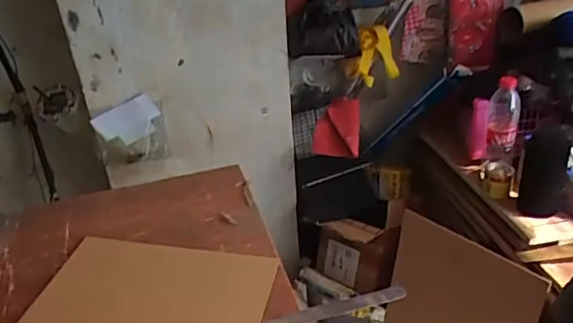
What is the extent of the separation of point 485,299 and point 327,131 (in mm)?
684

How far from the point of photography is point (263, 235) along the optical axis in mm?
944

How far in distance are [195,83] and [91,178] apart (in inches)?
16.70

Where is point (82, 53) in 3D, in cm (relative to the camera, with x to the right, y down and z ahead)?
(-43.5, -23.0, 116.4)

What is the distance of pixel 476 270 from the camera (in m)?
1.465

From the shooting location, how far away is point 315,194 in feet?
4.433

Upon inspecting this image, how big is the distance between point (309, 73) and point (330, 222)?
1.241ft

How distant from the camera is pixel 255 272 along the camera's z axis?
885mm

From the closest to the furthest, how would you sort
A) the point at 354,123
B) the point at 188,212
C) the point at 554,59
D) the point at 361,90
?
the point at 188,212
the point at 554,59
the point at 354,123
the point at 361,90

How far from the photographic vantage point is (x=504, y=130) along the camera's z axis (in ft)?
3.691

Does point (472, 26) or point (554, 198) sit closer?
point (554, 198)

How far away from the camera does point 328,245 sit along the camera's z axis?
1.444m

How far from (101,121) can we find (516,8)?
1.006 meters

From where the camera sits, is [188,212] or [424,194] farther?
[424,194]

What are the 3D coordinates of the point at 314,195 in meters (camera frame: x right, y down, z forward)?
(0.070, 0.083, 1.353)

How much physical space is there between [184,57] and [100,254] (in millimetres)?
445

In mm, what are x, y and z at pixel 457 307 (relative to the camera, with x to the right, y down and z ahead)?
(472, 404, 1507)

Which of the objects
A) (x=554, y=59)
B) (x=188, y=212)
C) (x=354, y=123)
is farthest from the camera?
(x=354, y=123)

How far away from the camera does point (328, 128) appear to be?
1.280 m

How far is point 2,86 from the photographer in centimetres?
140.7

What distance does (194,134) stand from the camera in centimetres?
127.0

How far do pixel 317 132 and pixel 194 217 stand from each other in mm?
415
